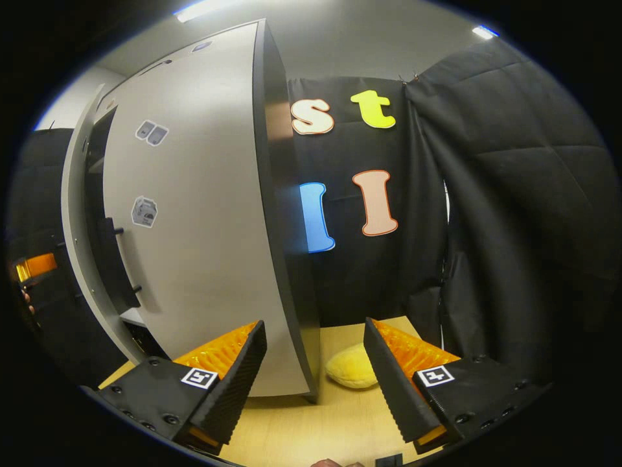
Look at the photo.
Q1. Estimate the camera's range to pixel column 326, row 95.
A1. roughly 76.2 cm

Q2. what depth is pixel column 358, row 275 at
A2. roughly 84.5 cm

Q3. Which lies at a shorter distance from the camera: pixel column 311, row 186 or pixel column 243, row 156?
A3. pixel column 243, row 156

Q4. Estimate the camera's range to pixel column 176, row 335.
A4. roughly 24.1 cm

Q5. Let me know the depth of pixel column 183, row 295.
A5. roughly 23.2 cm

